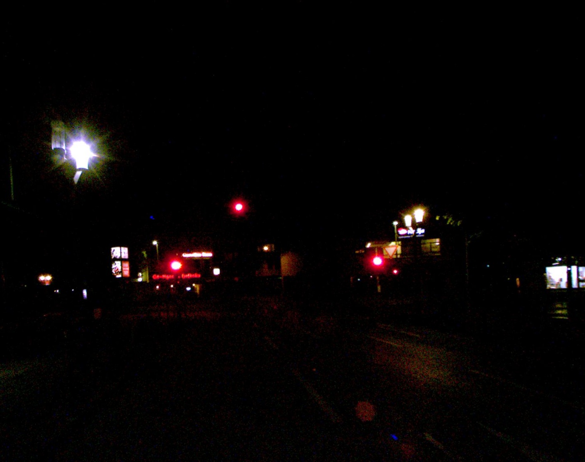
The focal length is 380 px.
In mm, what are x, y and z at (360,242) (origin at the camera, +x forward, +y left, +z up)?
(48965, -8154, -1729)

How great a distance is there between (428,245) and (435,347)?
3799 cm

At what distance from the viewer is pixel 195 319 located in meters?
20.3

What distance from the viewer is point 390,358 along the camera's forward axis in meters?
8.62

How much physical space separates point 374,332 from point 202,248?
46191 millimetres

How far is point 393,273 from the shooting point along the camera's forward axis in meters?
46.4

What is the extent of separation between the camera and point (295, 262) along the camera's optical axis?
6177 centimetres

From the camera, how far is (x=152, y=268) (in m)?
52.2

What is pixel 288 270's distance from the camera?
6369 cm

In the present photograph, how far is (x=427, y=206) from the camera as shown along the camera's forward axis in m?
46.8

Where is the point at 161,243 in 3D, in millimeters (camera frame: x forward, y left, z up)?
(53368, 19010, -1812)

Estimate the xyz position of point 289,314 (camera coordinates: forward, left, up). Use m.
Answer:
(24.06, 0.21, -5.36)

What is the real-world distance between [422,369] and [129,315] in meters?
23.2

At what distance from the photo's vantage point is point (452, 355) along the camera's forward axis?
29.2ft

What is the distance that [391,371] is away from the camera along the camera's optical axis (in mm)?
7298
